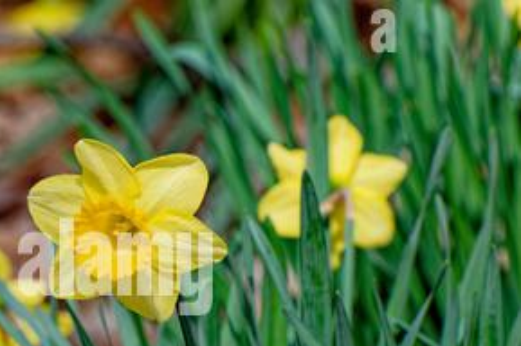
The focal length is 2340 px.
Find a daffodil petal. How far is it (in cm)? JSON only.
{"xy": [184, 244], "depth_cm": 94.4}
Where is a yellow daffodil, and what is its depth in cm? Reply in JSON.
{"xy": [127, 227], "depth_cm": 96.8}
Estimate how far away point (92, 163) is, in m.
0.95
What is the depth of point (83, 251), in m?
0.95
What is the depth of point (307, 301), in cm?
103.2
